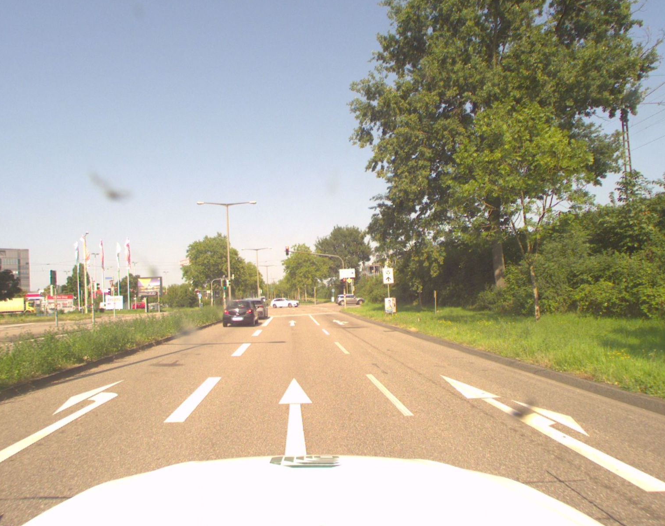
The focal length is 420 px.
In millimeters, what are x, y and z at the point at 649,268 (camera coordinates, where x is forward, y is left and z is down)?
(14473, -10041, 226)

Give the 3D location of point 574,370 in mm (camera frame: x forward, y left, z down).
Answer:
(7521, -4110, 1849)

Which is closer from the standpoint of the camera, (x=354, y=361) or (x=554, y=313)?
(x=354, y=361)

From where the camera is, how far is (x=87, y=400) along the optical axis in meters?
6.13

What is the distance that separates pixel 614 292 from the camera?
15.2 metres

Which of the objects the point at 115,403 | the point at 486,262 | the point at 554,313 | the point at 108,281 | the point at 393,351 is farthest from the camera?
the point at 108,281

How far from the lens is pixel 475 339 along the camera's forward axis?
471 inches

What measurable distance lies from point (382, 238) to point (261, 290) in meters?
50.7

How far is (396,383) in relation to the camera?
7.40 meters

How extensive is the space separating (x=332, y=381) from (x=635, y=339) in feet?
25.7

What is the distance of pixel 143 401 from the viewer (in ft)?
20.1

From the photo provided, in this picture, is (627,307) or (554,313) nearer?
(627,307)

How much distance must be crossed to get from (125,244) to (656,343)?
224 ft

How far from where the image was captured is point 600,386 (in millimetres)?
6494

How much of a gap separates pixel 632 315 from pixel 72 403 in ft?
44.5

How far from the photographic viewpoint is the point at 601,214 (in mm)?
21660

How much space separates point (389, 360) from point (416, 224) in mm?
17097

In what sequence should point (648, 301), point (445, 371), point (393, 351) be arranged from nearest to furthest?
point (445, 371) < point (393, 351) < point (648, 301)

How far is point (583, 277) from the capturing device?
18.3 metres

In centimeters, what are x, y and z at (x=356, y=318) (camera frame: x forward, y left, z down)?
(2956, -153, 388)

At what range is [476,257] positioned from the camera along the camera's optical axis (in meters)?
30.2

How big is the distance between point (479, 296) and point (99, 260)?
59726 mm
